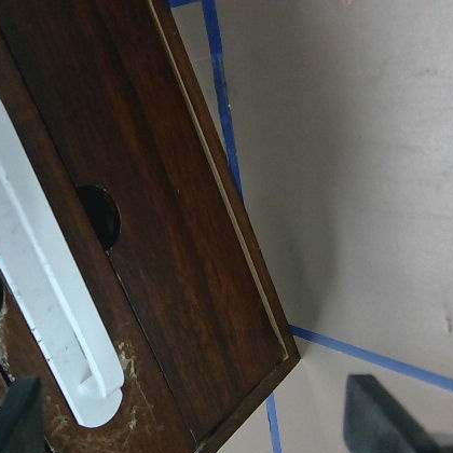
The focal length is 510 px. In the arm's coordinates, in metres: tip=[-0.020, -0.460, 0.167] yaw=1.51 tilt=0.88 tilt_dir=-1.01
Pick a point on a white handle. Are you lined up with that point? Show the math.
White handle: pixel (23, 270)
Going straight down, the gripper lands at: (424, 177)
Gap right in the picture ≈ -0.108 m
Gap up in the picture ≈ -0.020 m
Picture right, in the arm's axes = (cos(yaw), sin(yaw)) = (cos(1.51), sin(1.51)) = (0.061, 0.998)
Picture up, in the arm's axes = (-sin(yaw), cos(yaw)) = (-0.998, 0.061)
Move = gap right · picture right + gap up · picture up = -0.108 · (0.061, 0.998) + (-0.020) · (-0.998, 0.061) = (0.013, -0.109) m
Goal = tip + move = (-0.020, -0.460) + (0.013, -0.109) = (-0.007, -0.569) m
Length of the move = √(0.013² + (-0.109)²) = 0.110 m
Lined up (within 0.02 m)? 0.110 ≥ 0.02, so no
